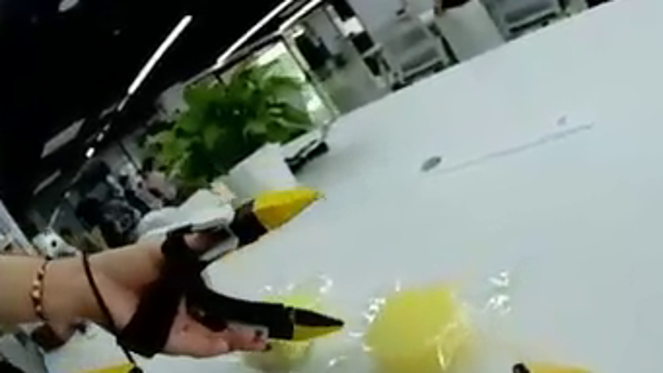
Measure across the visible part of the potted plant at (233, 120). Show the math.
Actual span ≈ 24.4 cm
Edges: (223, 176), (243, 69)
Span in pixels = √((243 − 223)² + (176 − 69)²) = 109 px
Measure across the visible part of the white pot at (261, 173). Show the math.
Actual span ≈ 13.3 cm
Edges: (233, 190), (285, 163)
Span in pixels = √((285 − 233)² + (190 − 163)²) = 59 px
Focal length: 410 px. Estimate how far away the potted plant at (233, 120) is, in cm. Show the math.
Depth = focal length × actual span / span in pixels = 410 × 24.4 / 109 = 91.8 cm
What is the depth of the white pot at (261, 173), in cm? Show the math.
Depth = focal length × actual span / span in pixels = 410 × 13.3 / 59 = 92.4 cm
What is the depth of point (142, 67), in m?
5.10
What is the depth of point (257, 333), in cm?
32.6
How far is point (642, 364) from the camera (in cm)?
17.0
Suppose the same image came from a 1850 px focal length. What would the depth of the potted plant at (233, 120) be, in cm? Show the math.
Depth = focal length × actual span / span in pixels = 1850 × 24.4 / 109 = 414.1 cm
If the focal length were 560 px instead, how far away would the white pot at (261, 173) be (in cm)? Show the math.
Depth = focal length × actual span / span in pixels = 560 × 13.3 / 59 = 126.2 cm
